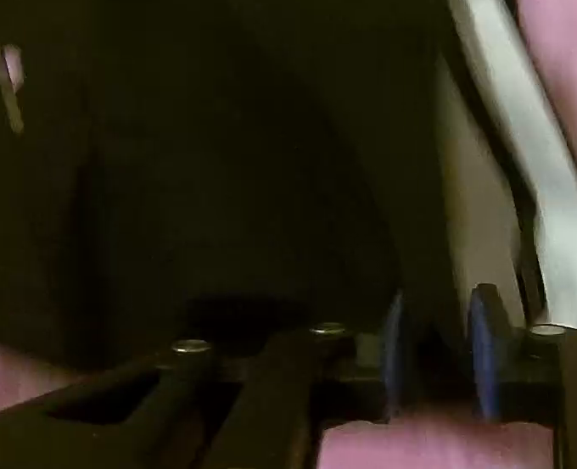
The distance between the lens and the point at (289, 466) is 0.066 m.
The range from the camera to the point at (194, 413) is 0.081 m.
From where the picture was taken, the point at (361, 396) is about 0.092 m away.
